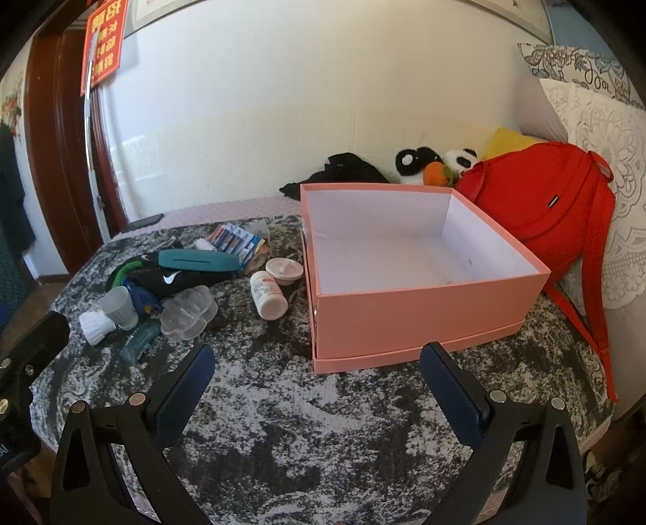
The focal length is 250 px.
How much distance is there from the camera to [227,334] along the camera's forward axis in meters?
0.337

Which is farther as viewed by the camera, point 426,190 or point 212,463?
point 426,190

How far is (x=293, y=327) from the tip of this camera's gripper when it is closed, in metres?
0.226

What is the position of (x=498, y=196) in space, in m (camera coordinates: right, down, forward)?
(0.408, -0.176, 0.430)

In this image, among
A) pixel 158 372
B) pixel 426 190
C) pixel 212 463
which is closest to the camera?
pixel 212 463

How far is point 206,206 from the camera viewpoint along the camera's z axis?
0.786m

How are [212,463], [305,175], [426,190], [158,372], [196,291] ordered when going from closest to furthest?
[212,463] → [158,372] → [196,291] → [426,190] → [305,175]

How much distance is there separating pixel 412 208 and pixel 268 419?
1.595 feet

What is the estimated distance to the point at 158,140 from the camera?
0.710 meters

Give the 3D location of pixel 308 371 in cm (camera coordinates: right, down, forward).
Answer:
(-1.1, 11.9, 28.9)

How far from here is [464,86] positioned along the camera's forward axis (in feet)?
1.842

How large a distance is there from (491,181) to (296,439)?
0.625 meters

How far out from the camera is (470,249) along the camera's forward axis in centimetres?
44.5

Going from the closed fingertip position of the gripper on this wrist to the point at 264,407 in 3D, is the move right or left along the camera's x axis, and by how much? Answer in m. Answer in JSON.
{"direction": "left", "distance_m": 0.061}

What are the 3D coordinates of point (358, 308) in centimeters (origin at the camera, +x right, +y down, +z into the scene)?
(3.6, 3.0, 21.8)

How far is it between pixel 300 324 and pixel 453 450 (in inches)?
10.48

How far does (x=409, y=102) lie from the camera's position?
2.092 feet

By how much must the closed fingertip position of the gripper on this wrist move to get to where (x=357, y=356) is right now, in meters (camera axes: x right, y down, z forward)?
(0.045, 0.057, 0.141)

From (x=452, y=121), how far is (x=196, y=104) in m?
0.903

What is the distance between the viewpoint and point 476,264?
0.426m

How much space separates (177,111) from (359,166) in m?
0.699

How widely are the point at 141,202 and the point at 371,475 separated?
3.914ft

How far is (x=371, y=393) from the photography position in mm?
260

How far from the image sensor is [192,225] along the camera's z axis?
65.0cm

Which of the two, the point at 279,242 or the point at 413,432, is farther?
the point at 279,242

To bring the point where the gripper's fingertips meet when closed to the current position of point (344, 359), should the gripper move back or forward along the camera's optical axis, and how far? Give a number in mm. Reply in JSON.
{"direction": "forward", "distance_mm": 139}

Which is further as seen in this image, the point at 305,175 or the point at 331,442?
the point at 305,175
